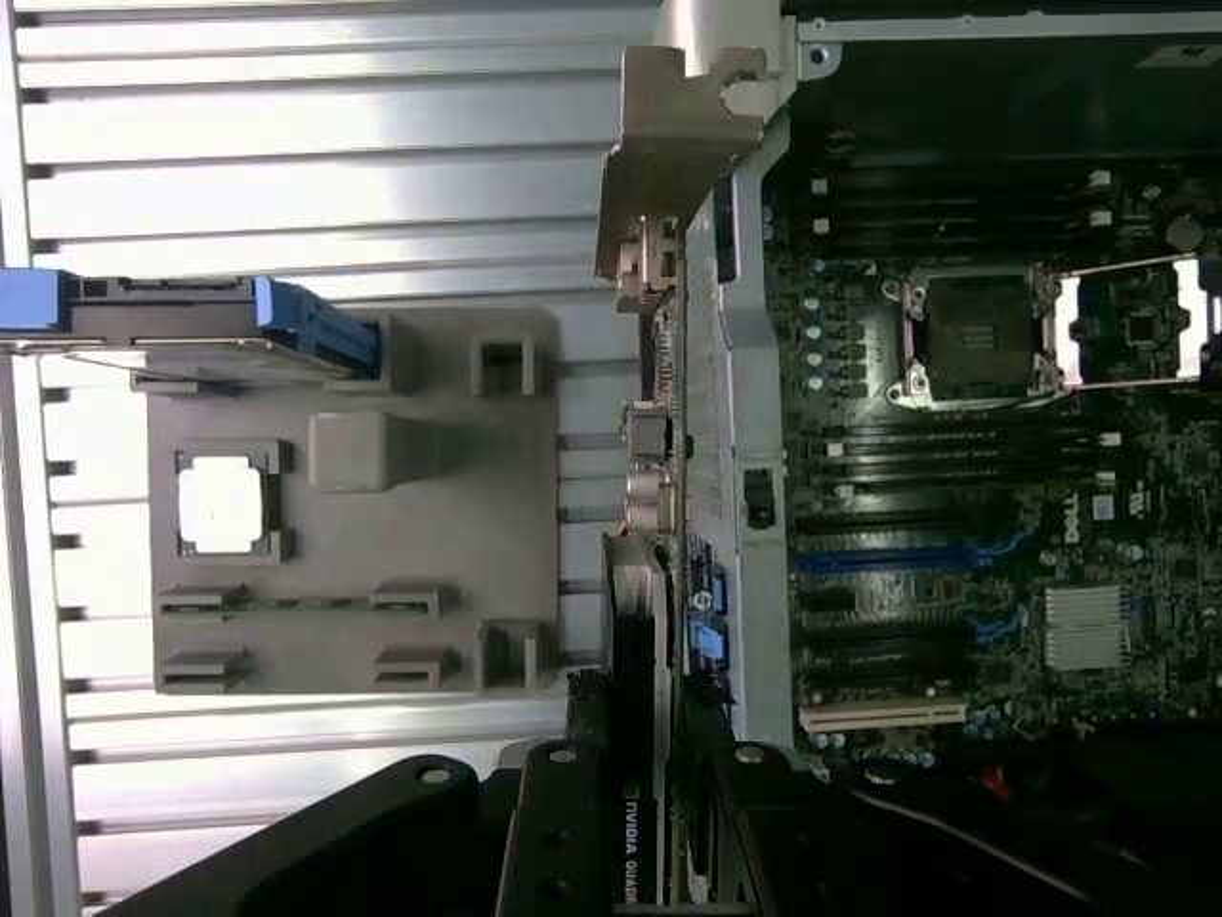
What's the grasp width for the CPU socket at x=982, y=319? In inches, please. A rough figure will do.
3 inches
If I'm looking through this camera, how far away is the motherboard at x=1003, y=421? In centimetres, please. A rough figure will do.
40 centimetres
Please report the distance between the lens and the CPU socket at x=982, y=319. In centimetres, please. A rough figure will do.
40 centimetres
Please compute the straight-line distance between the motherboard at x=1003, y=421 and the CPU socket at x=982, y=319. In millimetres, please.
55 millimetres
